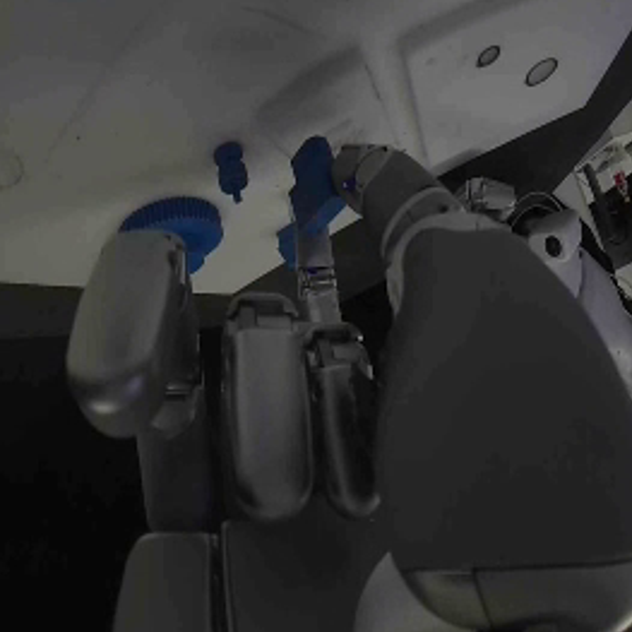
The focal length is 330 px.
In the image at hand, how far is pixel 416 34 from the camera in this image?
106mm

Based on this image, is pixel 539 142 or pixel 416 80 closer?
pixel 416 80

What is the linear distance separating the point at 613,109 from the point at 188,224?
0.413 m

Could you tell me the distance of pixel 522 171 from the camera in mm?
324

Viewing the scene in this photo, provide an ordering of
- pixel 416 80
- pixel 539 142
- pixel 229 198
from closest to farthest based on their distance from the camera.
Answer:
pixel 416 80 < pixel 229 198 < pixel 539 142

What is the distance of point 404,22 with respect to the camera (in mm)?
102

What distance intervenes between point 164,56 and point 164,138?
0.119ft

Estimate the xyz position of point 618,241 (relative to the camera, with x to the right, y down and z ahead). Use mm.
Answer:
(1565, -297, 1169)

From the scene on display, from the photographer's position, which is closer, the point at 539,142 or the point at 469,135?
the point at 469,135

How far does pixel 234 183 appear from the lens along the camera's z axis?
14.3 centimetres

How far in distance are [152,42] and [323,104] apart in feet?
0.231

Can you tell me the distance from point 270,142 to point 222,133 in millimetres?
27

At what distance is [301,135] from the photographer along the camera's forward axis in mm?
140

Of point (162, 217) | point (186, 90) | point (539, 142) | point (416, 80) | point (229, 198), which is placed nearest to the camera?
point (186, 90)

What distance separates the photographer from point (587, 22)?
97mm

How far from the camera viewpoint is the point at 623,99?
0.661ft

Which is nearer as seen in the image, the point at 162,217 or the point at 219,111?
the point at 219,111

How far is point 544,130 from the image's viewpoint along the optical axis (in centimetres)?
23.2

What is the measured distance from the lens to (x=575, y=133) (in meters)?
0.256

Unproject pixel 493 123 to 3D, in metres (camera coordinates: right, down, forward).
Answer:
(0.119, -0.107, 0.182)

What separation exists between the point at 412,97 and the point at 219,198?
11.4cm

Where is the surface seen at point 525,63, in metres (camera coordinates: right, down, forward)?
(0.105, -0.107, 0.123)

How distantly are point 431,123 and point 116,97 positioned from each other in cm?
15.4
